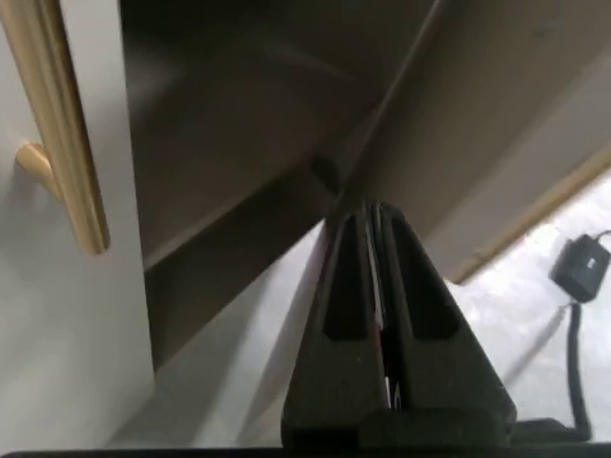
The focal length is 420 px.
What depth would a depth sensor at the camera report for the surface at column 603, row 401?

85.8 cm

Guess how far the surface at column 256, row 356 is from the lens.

67.9 cm

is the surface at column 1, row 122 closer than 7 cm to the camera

no

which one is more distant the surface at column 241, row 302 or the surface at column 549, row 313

the surface at column 549, row 313

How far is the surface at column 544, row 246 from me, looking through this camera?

101.9 cm

